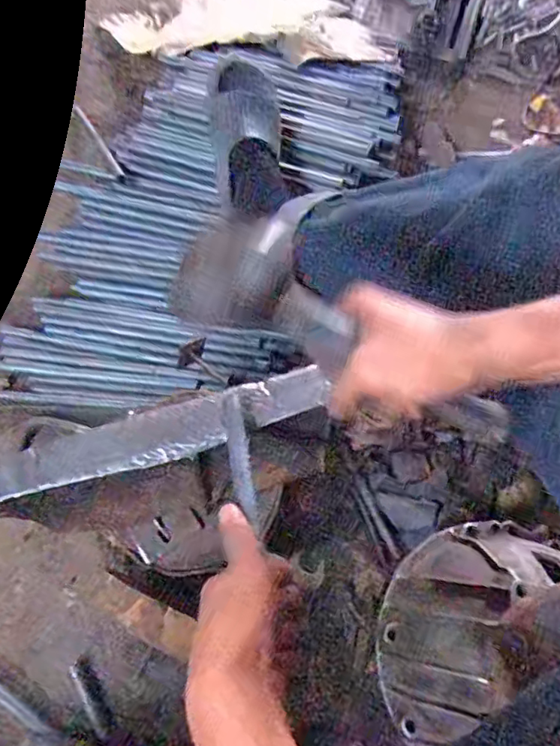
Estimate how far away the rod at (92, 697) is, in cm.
64.9
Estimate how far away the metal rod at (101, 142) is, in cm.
97.3
